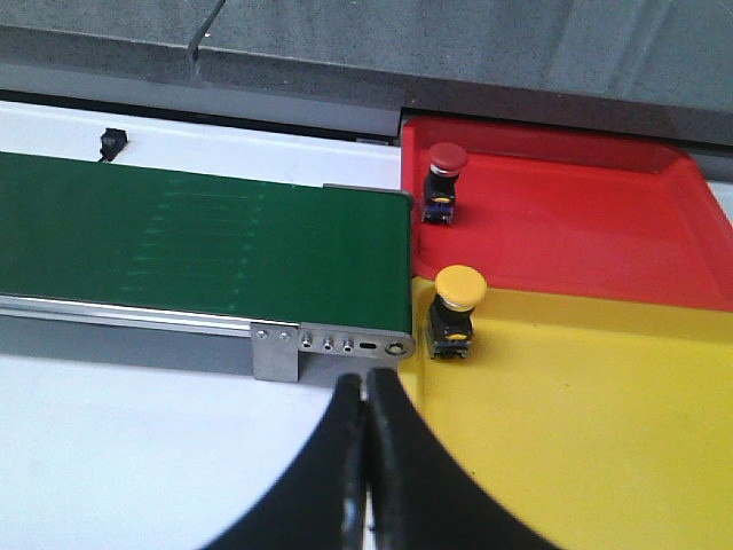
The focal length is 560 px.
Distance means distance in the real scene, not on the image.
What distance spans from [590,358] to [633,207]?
0.734 ft

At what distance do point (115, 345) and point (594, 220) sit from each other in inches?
18.54

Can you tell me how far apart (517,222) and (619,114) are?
16.1 cm

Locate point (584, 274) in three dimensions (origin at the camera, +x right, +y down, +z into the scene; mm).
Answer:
(208, 12, 532)

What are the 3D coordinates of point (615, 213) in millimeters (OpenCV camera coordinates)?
(267, -51, 600)

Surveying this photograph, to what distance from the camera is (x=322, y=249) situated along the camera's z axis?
0.434m

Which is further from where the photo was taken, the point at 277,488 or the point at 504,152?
the point at 504,152

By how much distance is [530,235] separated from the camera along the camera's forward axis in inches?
22.21

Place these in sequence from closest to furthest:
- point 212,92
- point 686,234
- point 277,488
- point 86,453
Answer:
1. point 277,488
2. point 86,453
3. point 686,234
4. point 212,92

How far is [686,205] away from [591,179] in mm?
98

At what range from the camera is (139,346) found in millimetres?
442

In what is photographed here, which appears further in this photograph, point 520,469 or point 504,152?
point 504,152

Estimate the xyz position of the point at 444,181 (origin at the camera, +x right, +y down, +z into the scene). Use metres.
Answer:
(0.077, -0.075, 0.526)

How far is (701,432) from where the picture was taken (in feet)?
1.398

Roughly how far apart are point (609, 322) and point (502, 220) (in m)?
0.150

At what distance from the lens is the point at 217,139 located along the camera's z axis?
641mm

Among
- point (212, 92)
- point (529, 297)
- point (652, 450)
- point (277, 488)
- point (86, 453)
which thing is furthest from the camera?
point (212, 92)

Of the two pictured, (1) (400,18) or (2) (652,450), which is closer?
(2) (652,450)

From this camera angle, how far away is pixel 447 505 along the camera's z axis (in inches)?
2.69

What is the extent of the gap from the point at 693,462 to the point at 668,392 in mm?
57

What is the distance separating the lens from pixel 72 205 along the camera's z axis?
0.440m

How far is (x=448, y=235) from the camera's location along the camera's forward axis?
0.556m

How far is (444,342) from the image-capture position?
1.428 feet
